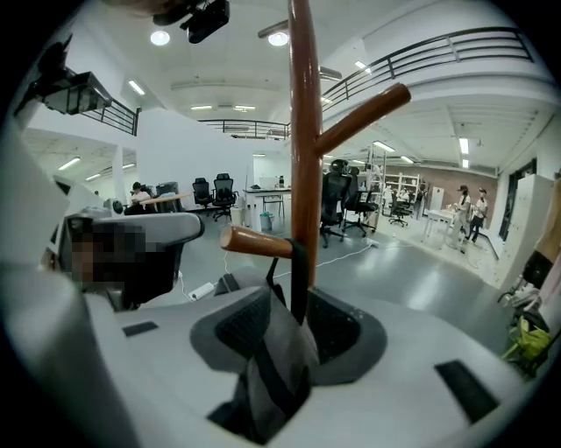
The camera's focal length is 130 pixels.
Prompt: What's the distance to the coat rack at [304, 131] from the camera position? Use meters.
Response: 0.109 m.

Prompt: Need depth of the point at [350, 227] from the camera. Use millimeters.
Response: 2608 mm.

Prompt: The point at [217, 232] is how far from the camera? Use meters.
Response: 2.416 m.

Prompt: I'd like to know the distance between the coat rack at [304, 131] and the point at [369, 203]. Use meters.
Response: 2.611 m.

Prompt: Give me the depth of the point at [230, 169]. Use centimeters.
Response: 413.7 cm.

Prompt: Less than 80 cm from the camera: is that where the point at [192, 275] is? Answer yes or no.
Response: No.

